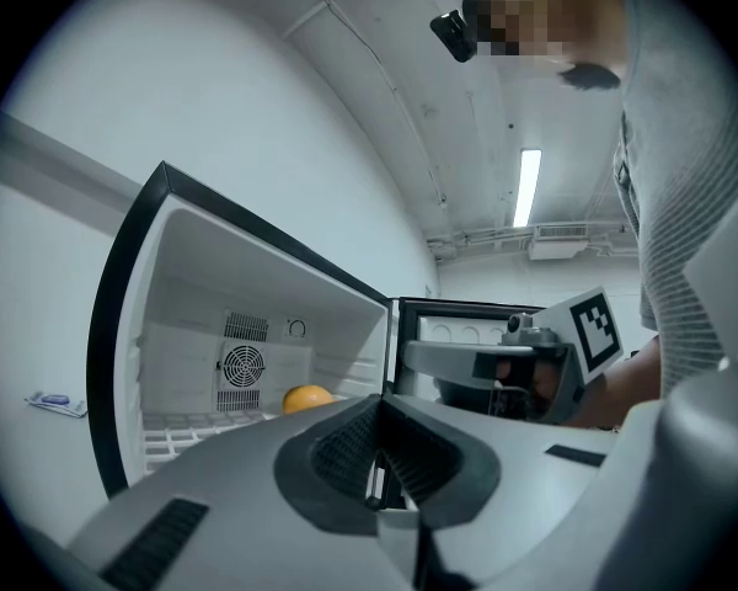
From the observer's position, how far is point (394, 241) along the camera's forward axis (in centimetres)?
183.2

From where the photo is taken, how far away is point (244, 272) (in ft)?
0.716

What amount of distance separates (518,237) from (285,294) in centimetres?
346.9

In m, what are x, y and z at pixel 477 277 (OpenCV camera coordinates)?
(1.976, -0.336, 3.068)

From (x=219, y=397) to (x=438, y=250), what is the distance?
340.2cm

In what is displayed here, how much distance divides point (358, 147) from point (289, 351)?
1754mm

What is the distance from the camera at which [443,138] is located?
4.920 feet

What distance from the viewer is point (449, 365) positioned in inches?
4.95

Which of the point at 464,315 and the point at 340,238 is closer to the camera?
the point at 464,315

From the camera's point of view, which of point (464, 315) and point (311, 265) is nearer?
point (311, 265)

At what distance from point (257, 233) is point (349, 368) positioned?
32.7 cm

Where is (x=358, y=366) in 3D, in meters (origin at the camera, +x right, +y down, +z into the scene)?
(-0.023, 0.153, 0.384)

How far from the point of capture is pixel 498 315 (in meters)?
0.333

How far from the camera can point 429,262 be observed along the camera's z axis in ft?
9.612

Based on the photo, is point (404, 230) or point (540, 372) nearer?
point (540, 372)

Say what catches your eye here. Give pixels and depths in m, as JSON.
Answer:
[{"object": "round fan grille", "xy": [241, 366], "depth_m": 0.307}, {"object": "round orange fruit", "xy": [306, 397], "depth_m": 0.282}]

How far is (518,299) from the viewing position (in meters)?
2.645

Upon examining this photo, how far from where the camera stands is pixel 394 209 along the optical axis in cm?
190.2
